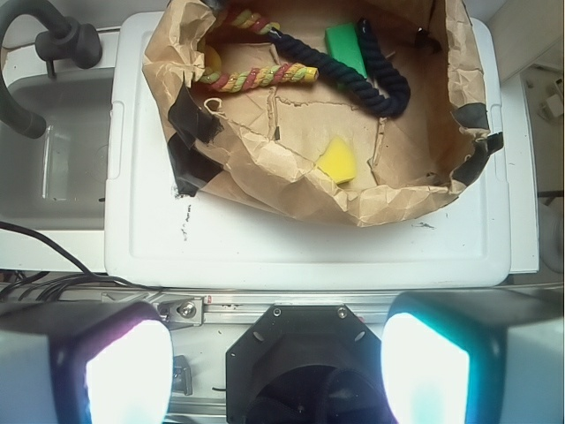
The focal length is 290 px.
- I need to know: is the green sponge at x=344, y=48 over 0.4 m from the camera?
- No.
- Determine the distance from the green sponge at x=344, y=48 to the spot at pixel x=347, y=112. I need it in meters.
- 0.062 m.
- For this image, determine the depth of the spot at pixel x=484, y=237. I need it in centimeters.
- 28.2 cm.
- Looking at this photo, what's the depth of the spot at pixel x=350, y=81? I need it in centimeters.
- 27.4 cm.
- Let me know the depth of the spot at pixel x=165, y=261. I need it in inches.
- 11.2 in.
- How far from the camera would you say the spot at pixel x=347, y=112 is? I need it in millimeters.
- 294 mm.
